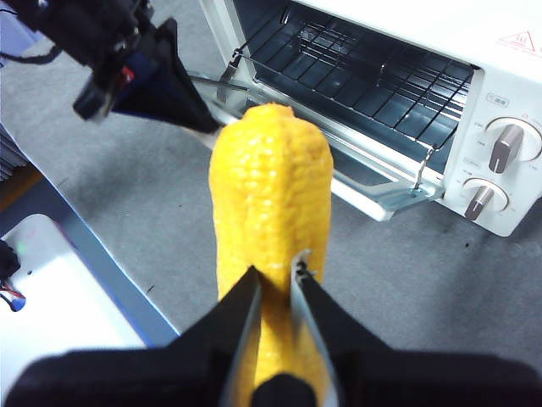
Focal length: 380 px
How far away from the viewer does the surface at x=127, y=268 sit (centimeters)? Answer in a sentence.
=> The surface at x=127, y=268 appears at a camera distance of 44.1 cm.
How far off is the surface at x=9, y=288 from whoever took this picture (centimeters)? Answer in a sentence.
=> The z-distance from the camera to the surface at x=9, y=288 is 44.6 cm.
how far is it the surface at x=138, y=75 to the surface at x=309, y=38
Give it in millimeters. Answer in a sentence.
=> A string stretched from the surface at x=138, y=75 to the surface at x=309, y=38 would measure 285 mm.
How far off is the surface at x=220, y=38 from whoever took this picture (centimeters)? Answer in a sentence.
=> The surface at x=220, y=38 has a depth from the camera of 43.9 cm.
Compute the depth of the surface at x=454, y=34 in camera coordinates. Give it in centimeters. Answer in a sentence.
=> The range from the camera to the surface at x=454, y=34 is 24.6 cm.
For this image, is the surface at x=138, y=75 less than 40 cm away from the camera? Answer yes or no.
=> yes
